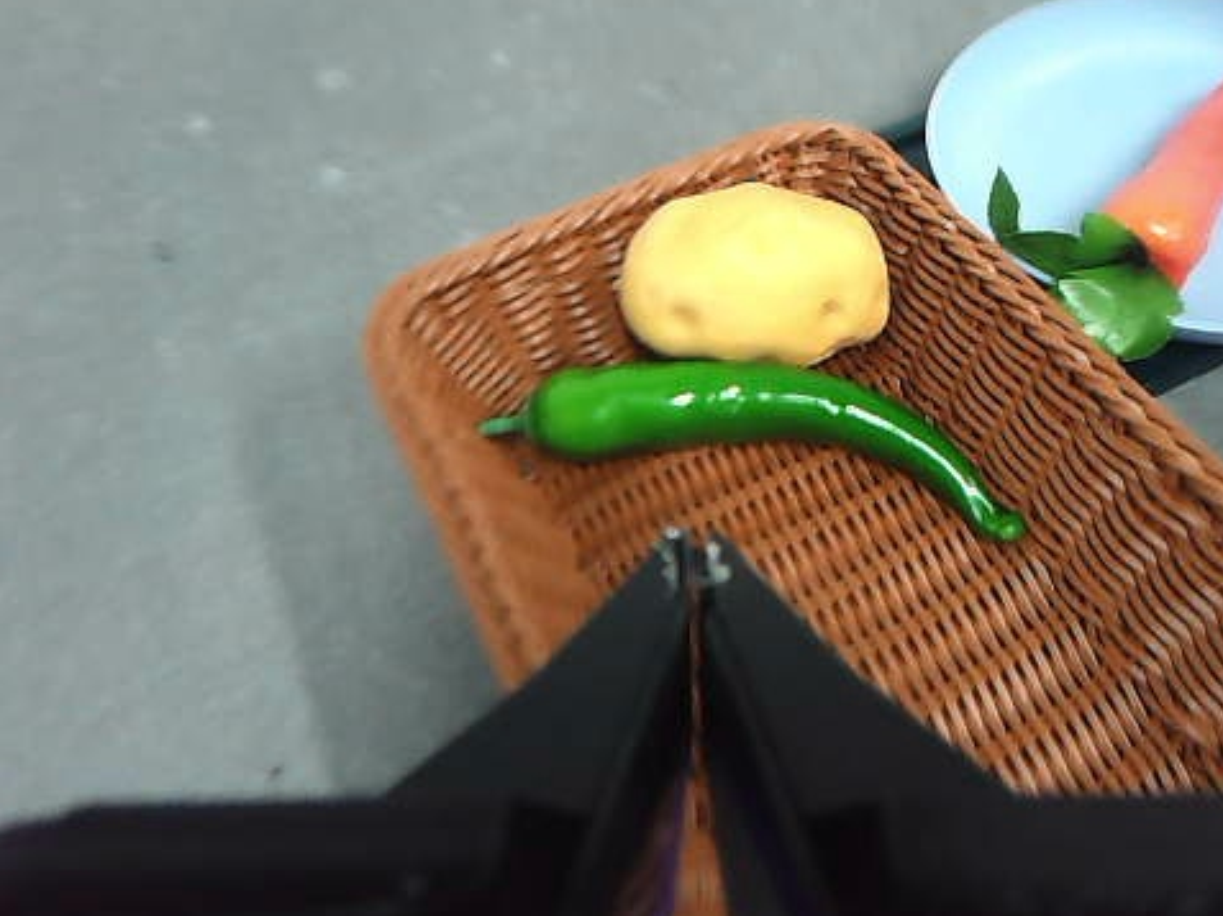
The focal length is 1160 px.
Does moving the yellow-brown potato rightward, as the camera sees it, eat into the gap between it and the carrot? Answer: yes
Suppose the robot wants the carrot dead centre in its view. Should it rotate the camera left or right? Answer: right
